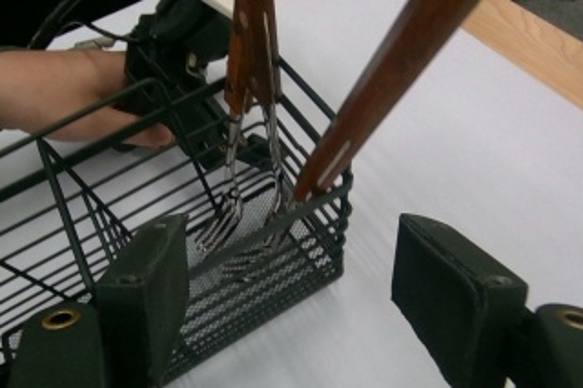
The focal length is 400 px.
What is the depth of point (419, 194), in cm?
28.4
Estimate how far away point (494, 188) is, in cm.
27.9
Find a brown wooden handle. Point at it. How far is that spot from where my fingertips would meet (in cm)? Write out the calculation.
Where the fingertips would meet: pixel (290, 248), depth ≈ 11.2 cm
Brown wooden handle: pixel (430, 19), depth ≈ 8.3 cm
Ahead = object depth − fingertip depth = 8.3 − 11.2 = -2.9 cm
Right of the fingertips ≈ 2.7 cm
Down from the fingertips ≈ -5.1 cm
Straight-line distance = √(ahead² + right² + down²) = √((-2.9)² + 2.7² + (-5.1)²) = 6.5 cm
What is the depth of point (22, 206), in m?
0.33
